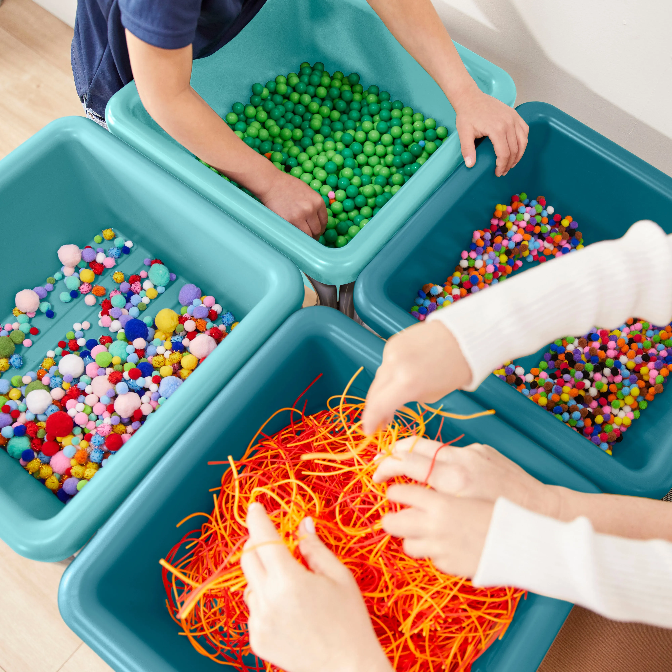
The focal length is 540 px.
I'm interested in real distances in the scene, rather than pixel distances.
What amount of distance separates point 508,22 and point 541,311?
0.74m

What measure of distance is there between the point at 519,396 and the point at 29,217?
0.79 meters

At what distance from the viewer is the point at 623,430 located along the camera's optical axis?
820 millimetres

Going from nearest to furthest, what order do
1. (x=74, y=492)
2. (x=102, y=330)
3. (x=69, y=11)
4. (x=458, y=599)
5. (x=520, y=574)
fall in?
(x=520, y=574), (x=458, y=599), (x=74, y=492), (x=102, y=330), (x=69, y=11)

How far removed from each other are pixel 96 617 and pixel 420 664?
34 cm

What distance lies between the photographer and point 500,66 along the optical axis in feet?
3.49

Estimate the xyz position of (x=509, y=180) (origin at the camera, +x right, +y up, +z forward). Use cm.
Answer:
(30, 27, 93)

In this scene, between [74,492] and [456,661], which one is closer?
[456,661]

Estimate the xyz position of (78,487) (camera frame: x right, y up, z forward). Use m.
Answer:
(-0.37, -0.22, 0.78)

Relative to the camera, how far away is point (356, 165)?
3.30 feet

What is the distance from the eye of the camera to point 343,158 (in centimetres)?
100

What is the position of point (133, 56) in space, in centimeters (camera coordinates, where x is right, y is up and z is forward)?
(-24, 34, 65)

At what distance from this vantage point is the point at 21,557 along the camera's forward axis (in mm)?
964

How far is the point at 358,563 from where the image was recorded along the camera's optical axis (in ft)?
2.00

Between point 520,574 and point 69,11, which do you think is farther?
point 69,11

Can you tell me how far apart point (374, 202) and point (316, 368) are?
37 cm

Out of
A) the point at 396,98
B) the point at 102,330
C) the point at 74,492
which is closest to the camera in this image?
the point at 74,492

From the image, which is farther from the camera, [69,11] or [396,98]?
[69,11]

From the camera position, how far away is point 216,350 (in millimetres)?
684

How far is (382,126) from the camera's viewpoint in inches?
39.9

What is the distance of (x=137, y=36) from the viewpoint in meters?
0.61

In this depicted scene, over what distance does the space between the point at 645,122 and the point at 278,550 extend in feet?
3.13

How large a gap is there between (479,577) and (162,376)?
58 centimetres
